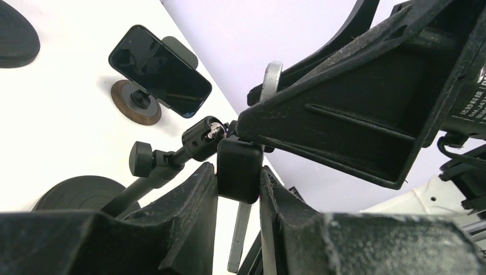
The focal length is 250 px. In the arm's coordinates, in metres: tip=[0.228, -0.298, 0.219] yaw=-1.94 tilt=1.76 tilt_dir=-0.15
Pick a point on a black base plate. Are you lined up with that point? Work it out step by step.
Black base plate: pixel (85, 192)
Where the gripper would land if lowered straight down: below the picture
Gap right in the picture: about -0.038 m
Gap up in the picture: about 0.076 m
Picture right, in the arm's axes = (cos(yaw), sin(yaw)) = (cos(-1.94), sin(-1.94)) = (-0.361, -0.933)
Picture up, in the arm's axes = (-sin(yaw), cos(yaw)) = (0.933, -0.361)
Move = gap right * picture right + gap up * picture up = -0.038 * (-0.361, -0.933) + 0.076 * (0.933, -0.361) = (0.085, 0.008) m
Goal = tip + move = (0.228, -0.298) + (0.085, 0.008) = (0.313, -0.290) m
Length of the move = sqrt(0.085^2 + 0.008^2) = 0.085 m
Lined up (within 0.02 m)? 0.085 >= 0.02, so no
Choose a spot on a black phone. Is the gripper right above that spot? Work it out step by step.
Black phone: pixel (142, 59)
Where the gripper would land if lowered straight down: below the picture
Gap right in the picture: about -0.093 m
Gap up in the picture: about 0.250 m
Picture right, in the arm's axes = (cos(yaw), sin(yaw)) = (cos(-1.94), sin(-1.94)) = (-0.361, -0.933)
Picture up, in the arm's axes = (-sin(yaw), cos(yaw)) = (0.933, -0.361)
Move = gap right * picture right + gap up * picture up = -0.093 * (-0.361, -0.933) + 0.250 * (0.933, -0.361) = (0.267, -0.003) m
Goal = tip + move = (0.228, -0.298) + (0.267, -0.003) = (0.495, -0.301) m
Length of the move = sqrt(0.267^2 + (-0.003)^2) = 0.267 m
Lined up (within 0.02 m)? 0.267 >= 0.02, so no
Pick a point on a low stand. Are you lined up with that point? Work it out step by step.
Low stand: pixel (136, 103)
Where the gripper would land if lowered straight down: below the picture
Gap right in the picture: about -0.057 m
Gap up in the picture: about 0.263 m
Picture right, in the arm's axes = (cos(yaw), sin(yaw)) = (cos(-1.94), sin(-1.94)) = (-0.361, -0.933)
Picture up, in the arm's axes = (-sin(yaw), cos(yaw)) = (0.933, -0.361)
Move = gap right * picture right + gap up * picture up = -0.057 * (-0.361, -0.933) + 0.263 * (0.933, -0.361) = (0.266, -0.042) m
Goal = tip + move = (0.228, -0.298) + (0.266, -0.042) = (0.494, -0.340) m
Length of the move = sqrt(0.266^2 + (-0.042)^2) = 0.269 m
Lined up (within 0.02 m)? 0.269 >= 0.02, so no
